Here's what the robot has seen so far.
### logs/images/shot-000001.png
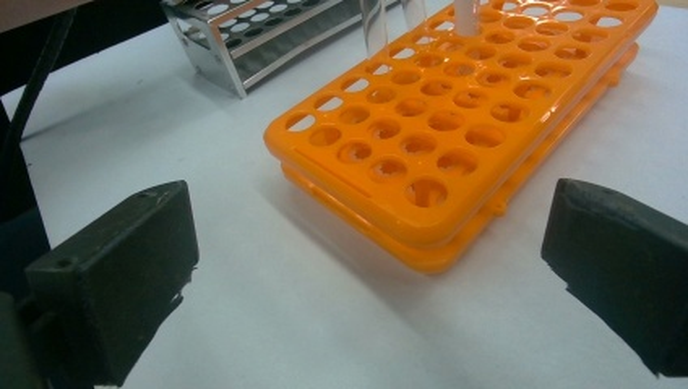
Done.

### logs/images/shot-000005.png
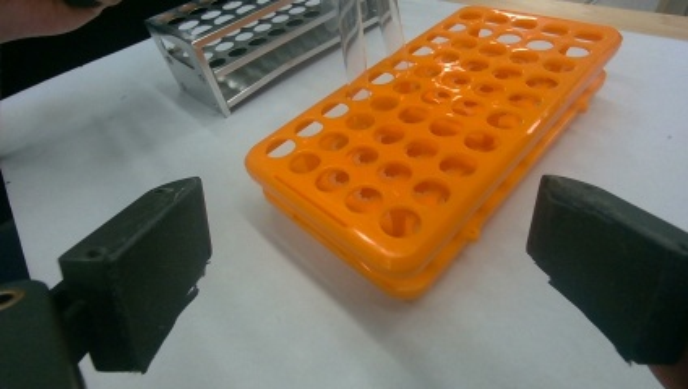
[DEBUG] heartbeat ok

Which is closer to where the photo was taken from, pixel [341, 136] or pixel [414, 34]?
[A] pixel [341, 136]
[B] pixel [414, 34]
A
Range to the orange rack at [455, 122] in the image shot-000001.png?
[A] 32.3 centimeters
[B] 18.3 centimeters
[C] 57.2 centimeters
B
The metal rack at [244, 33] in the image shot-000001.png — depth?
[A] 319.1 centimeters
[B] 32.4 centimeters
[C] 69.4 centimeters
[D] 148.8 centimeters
B
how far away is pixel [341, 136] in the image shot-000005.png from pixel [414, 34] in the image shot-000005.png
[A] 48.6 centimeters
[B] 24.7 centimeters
B
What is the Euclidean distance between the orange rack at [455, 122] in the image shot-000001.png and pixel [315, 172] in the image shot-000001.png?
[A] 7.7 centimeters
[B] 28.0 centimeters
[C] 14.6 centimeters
A
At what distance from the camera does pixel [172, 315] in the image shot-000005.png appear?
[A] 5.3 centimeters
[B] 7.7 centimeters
B
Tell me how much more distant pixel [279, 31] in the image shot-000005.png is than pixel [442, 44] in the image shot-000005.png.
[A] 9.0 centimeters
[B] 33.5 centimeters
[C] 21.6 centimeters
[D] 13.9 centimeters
A
